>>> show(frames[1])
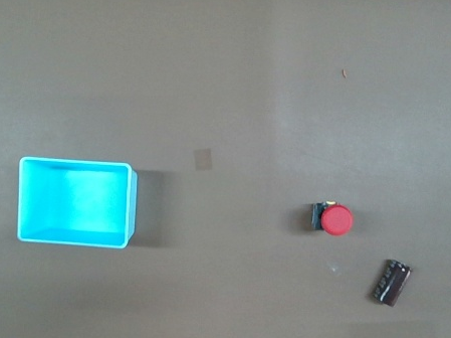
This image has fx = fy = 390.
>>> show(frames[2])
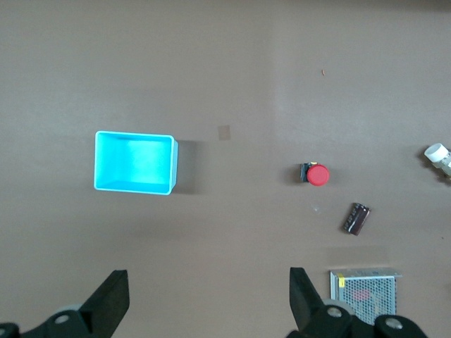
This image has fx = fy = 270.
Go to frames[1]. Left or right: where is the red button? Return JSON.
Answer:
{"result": "right"}
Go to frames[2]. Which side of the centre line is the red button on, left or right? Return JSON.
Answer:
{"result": "right"}
